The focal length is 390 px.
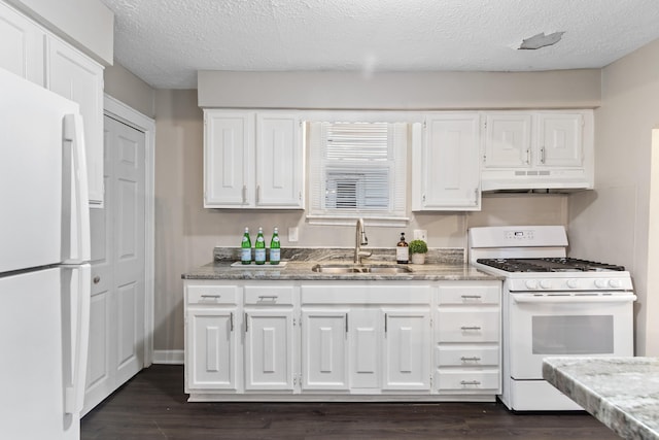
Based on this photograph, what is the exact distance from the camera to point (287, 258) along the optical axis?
3.32 meters

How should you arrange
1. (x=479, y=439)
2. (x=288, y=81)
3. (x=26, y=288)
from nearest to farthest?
(x=26, y=288)
(x=479, y=439)
(x=288, y=81)

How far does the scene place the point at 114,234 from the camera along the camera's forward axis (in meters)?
2.85

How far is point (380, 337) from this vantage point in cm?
264

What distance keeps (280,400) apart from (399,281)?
1141mm

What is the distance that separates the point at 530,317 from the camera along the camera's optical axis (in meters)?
2.54

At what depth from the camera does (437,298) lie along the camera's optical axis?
104 inches

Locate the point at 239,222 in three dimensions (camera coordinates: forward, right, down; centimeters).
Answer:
(335, -76, 2)

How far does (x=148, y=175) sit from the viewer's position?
130 inches

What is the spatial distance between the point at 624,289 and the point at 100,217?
3.45 m

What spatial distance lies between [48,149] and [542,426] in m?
2.88

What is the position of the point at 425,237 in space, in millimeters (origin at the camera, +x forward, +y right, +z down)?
(3303, 805, 146)

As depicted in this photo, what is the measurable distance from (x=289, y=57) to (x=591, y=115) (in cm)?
230

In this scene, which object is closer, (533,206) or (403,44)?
(403,44)

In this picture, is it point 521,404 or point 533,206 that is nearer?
point 521,404

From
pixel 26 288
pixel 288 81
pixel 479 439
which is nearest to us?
pixel 26 288

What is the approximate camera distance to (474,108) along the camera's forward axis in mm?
3010

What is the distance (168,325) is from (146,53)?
2156mm

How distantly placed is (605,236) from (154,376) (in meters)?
3.56

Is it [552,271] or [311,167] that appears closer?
[552,271]

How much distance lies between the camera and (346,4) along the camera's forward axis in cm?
208

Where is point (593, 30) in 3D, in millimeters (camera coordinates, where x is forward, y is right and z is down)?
(2350, 1571, -1127)

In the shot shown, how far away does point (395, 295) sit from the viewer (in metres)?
2.63
